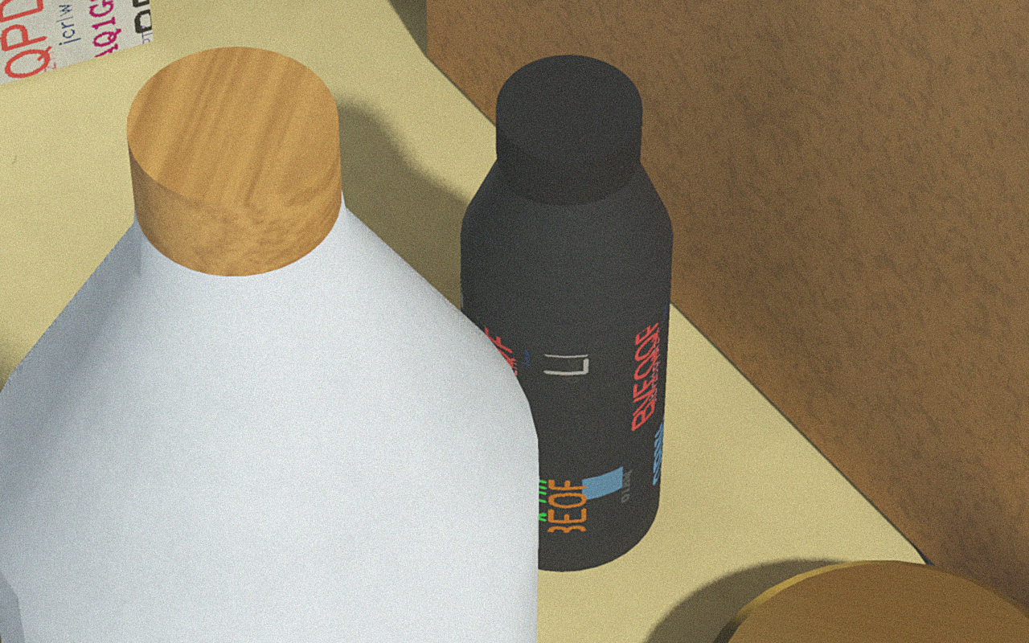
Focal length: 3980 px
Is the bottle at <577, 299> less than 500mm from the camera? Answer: Nope
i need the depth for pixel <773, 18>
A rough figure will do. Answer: 838mm
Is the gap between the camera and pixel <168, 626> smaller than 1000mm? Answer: Yep
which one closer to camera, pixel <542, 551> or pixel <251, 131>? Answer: Pixel <251, 131>
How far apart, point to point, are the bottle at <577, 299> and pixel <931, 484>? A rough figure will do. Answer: 103mm
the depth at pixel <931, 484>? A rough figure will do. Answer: 879mm
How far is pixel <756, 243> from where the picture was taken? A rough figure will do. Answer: 894mm
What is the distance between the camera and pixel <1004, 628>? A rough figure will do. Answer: 842mm
